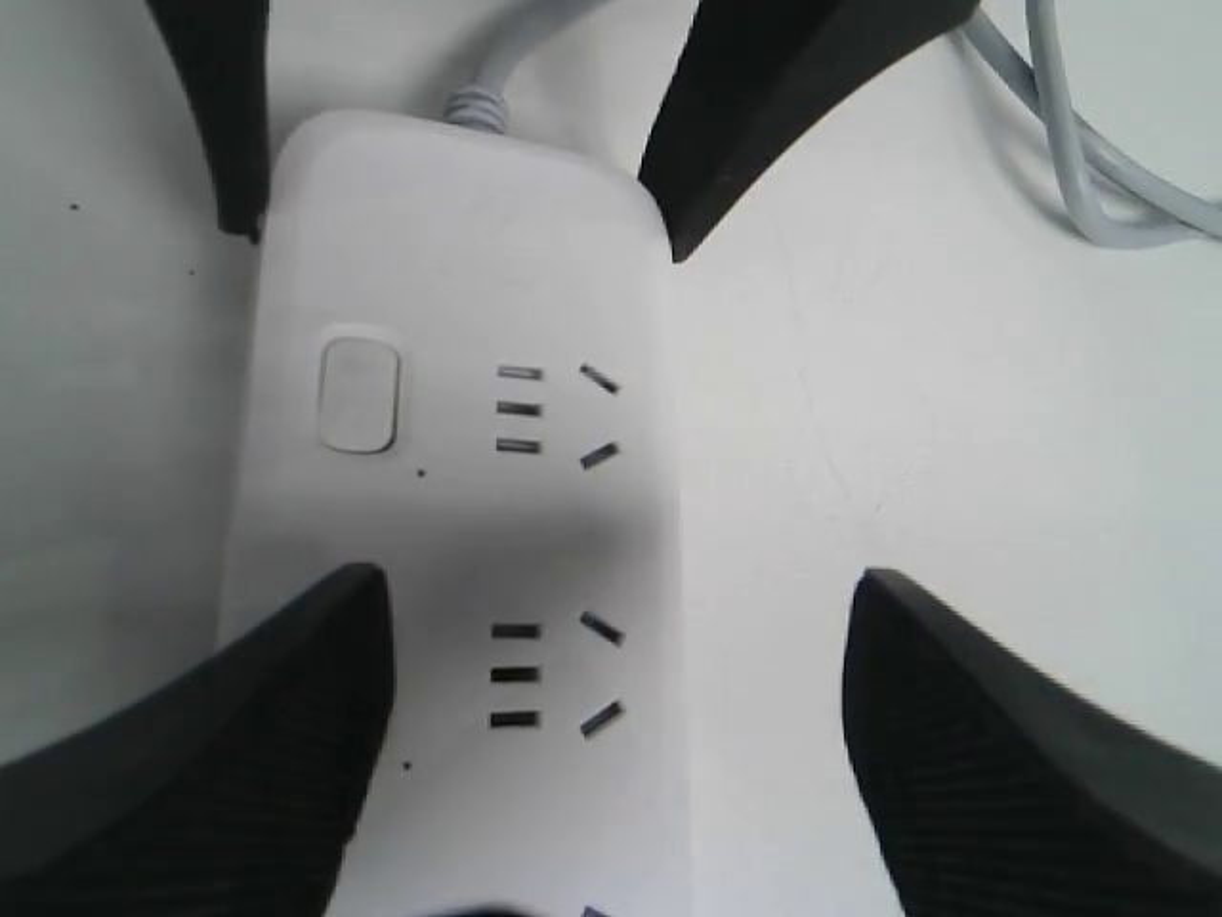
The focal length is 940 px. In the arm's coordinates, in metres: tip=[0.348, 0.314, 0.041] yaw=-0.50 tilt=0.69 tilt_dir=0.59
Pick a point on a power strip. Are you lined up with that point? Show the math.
Power strip: at (455, 409)
Where the gripper would land, going straight down: (551, 676)
Error right in the picture ≈ -0.017 m
Error up in the picture ≈ 0.041 m
Picture right, in the arm's axes = (cos(yaw), sin(yaw)) = (cos(-0.50), sin(-0.50)) = (0.878, -0.479)
Picture up, in the arm's axes = (-sin(yaw), cos(yaw)) = (0.479, 0.878)
Move = error right · picture right + error up · picture up = -0.017 · (0.878, -0.479) + 0.041 · (0.479, 0.878) = (0.005, 0.044) m
Target = tip + move = (0.348, 0.314) + (0.005, 0.044) = (0.353, 0.358) m
Distance to move = √(0.005² + 0.044²) = 0.044 m
Lined up (within 0.02 m)? 0.044 ≥ 0.02, so no
